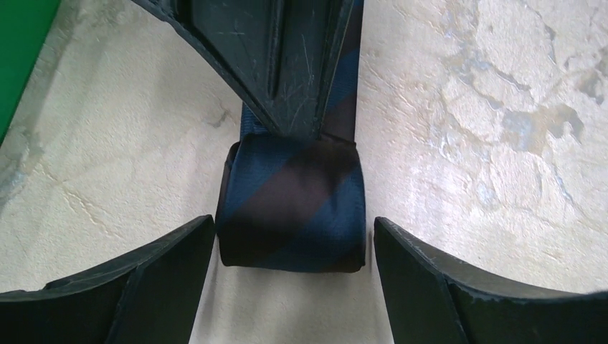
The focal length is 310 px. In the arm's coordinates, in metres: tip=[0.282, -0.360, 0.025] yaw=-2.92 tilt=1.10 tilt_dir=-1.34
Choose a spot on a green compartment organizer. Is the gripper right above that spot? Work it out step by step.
Green compartment organizer: at (32, 17)
Spot straight below the gripper: (292, 224)
Offset right in the image ≈ -0.145 m
Offset up in the image ≈ 0.111 m
Image right, in the arm's axes = (cos(yaw), sin(yaw)) = (cos(-2.92), sin(-2.92)) = (-0.976, -0.220)
Image up, in the arm's axes = (-sin(yaw), cos(yaw)) = (0.220, -0.976)
Move = offset right * image right + offset up * image up = -0.145 * (-0.976, -0.220) + 0.111 * (0.220, -0.976) = (0.166, -0.076) m
Target = tip + move = (0.282, -0.360) + (0.166, -0.076) = (0.448, -0.436) m
Distance to move = sqrt(0.166^2 + (-0.076)^2) = 0.183 m
Lined up (within 0.02 m)? 0.183 >= 0.02, so no
